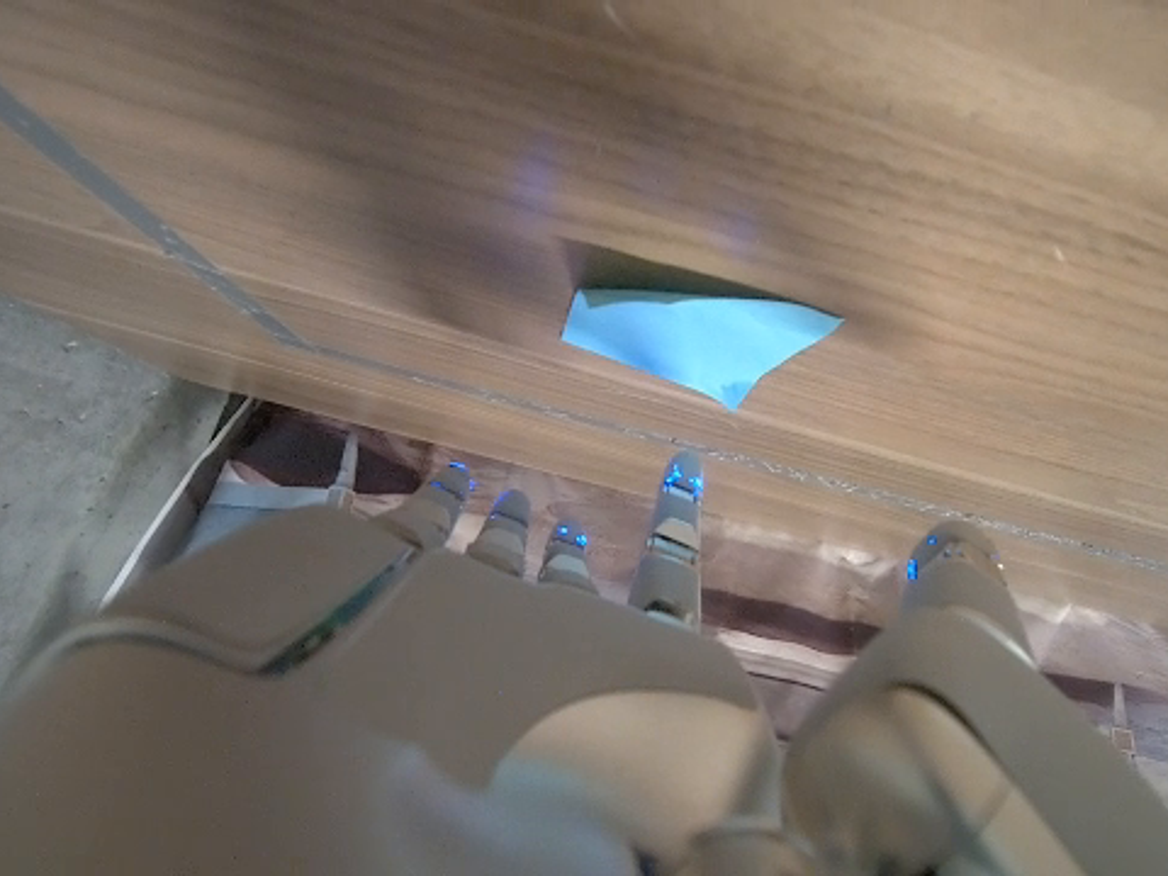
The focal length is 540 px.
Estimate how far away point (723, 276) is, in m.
0.15
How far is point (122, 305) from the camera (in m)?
0.32
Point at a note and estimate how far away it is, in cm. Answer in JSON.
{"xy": [699, 337], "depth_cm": 18.0}
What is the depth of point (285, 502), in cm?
52.5
